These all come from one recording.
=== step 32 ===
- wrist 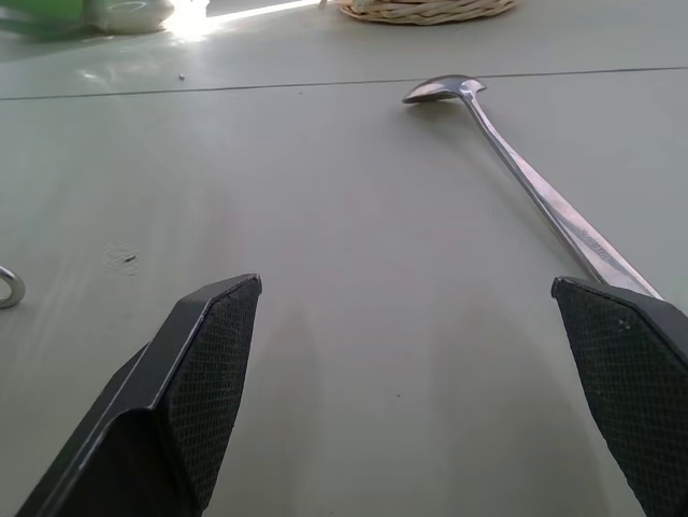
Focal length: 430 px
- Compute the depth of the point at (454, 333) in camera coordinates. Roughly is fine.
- 0.11 meters.
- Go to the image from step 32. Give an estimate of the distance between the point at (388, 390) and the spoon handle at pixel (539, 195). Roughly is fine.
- 0.09 meters.
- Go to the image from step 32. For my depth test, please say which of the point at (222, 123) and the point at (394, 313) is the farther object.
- The point at (222, 123).
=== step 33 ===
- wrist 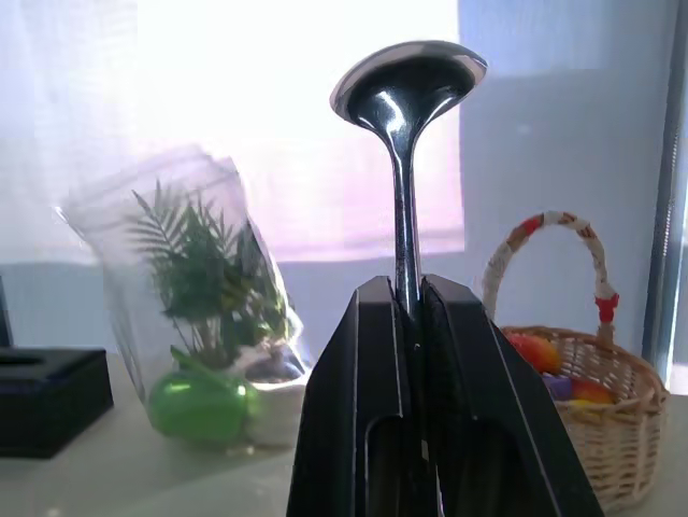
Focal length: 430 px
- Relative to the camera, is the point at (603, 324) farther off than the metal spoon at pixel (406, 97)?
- Yes.
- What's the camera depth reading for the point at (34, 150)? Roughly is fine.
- 0.86 meters.
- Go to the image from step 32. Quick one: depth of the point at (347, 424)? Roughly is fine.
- 0.10 meters.
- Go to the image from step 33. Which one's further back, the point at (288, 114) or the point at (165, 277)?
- The point at (288, 114).
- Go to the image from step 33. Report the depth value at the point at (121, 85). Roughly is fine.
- 0.80 meters.
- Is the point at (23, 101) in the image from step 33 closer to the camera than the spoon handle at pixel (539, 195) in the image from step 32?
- No.
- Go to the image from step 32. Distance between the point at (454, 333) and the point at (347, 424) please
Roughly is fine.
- 0.04 meters.
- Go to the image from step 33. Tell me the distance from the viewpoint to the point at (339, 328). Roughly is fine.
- 0.07 meters.
